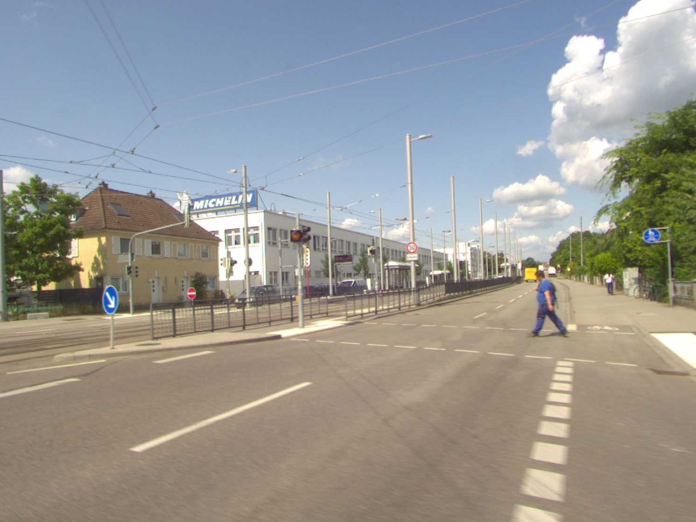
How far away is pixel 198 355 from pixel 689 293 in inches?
736

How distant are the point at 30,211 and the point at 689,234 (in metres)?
35.8

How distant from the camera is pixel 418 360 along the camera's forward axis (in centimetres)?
874

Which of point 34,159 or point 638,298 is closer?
point 34,159

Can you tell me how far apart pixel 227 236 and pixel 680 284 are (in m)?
47.4

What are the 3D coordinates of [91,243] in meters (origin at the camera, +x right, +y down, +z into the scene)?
(-19.64, -1.30, 34.42)

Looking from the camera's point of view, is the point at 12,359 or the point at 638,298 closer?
the point at 12,359

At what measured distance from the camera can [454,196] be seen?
3507 cm

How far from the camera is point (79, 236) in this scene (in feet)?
98.9

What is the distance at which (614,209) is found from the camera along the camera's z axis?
2800cm

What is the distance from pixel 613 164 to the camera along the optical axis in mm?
27628

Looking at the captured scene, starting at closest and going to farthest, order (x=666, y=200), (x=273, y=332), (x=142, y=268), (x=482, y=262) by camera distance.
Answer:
(x=273, y=332), (x=666, y=200), (x=142, y=268), (x=482, y=262)

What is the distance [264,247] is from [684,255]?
41.7 m

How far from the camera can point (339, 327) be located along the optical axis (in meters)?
14.9

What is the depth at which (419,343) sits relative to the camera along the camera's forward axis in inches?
454

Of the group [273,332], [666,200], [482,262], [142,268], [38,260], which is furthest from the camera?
[482,262]

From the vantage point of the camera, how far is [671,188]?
79.2ft

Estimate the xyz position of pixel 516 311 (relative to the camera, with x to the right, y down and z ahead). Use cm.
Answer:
(777, 226, 2156)

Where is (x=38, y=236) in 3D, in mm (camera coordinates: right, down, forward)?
(-19581, -1521, 28338)

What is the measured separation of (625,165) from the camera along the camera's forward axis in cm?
2806

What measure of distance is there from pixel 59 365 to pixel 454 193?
30.6m

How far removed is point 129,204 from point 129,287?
7834 mm
